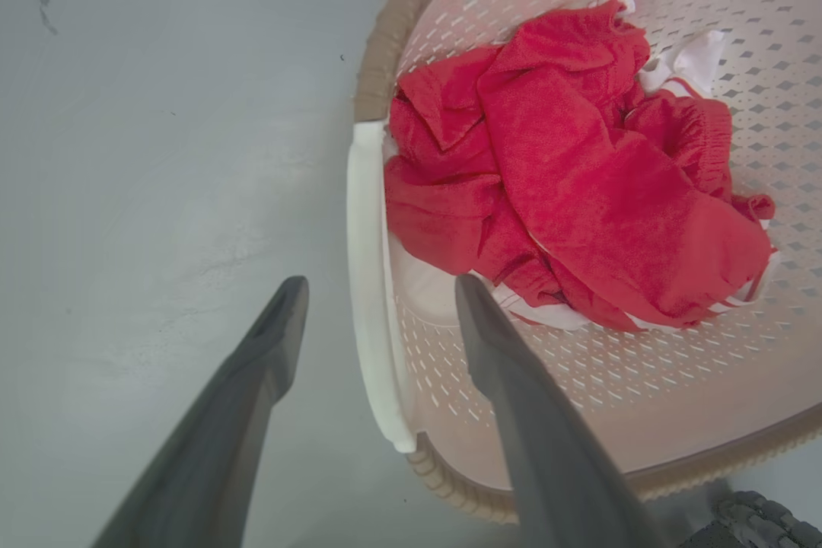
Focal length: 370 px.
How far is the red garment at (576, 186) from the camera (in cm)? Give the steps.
True size ≈ 22.1 cm
Edge pixels: (415, 255), (730, 122)
Size in pixels = √((730 − 415)² + (255 − 122)²) = 342 px
Distance = focal length × true size / size in pixels = 370 × 22.1 / 342 = 23.9 cm
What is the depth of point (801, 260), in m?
0.25
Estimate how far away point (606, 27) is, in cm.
21.0
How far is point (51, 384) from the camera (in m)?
0.28
